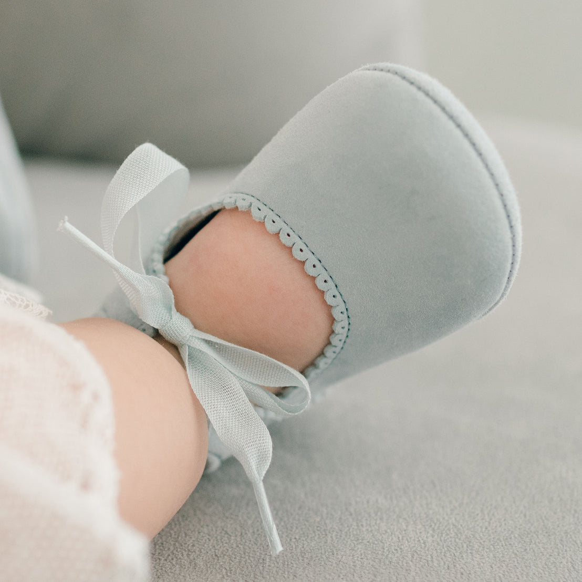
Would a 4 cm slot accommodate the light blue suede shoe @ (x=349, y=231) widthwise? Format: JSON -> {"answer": false}
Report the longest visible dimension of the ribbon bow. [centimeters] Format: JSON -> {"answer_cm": 9.0}
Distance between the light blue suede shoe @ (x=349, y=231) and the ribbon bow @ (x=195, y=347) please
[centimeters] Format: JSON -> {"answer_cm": 4.2}
